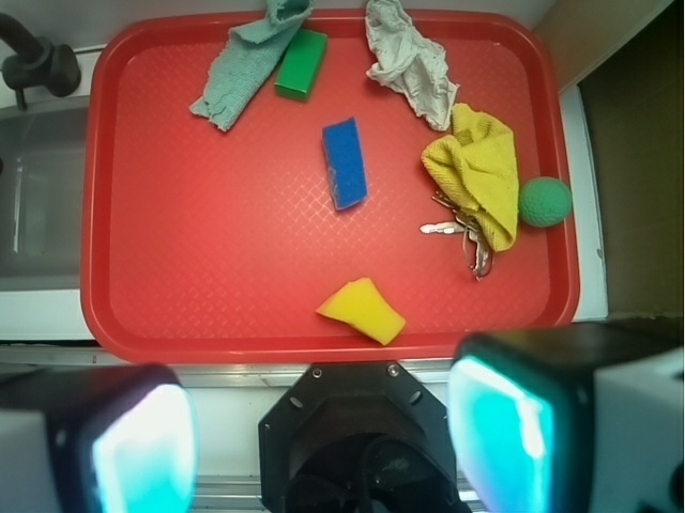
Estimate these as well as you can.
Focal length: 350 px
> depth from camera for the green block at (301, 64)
Roughly 0.293 m.
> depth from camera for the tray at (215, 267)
Roughly 0.285 m.
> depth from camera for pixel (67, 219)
Roughly 0.285 m.
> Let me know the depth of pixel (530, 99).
Roughly 0.308 m.
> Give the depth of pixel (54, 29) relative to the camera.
Roughly 0.286 m.
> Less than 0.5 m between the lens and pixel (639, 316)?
Yes.
